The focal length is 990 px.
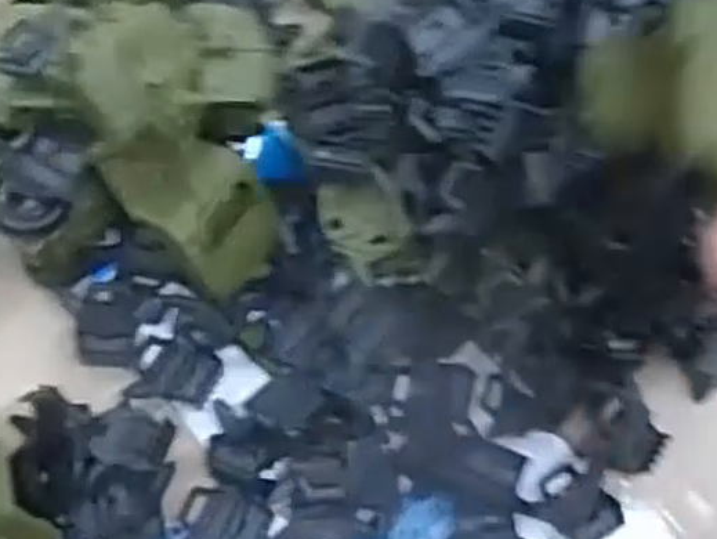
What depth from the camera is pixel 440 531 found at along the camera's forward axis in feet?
2.09

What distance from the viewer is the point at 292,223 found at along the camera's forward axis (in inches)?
27.24

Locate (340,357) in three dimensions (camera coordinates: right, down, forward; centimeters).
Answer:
(-1.1, 5.9, 65.4)

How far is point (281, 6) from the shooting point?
0.78m

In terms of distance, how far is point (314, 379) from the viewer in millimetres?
651

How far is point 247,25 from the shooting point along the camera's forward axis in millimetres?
673

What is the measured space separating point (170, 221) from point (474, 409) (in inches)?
9.20

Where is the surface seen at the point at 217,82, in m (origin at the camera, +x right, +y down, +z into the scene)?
(-0.088, -0.115, 0.650)

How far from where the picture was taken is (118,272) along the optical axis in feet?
2.26

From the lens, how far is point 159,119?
570mm

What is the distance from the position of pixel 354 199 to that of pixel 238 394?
0.15 meters

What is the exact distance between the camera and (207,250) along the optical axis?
2.018 feet

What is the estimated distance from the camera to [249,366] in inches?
26.45

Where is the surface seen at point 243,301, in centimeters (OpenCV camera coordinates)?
(-7.4, 2.2, 64.7)
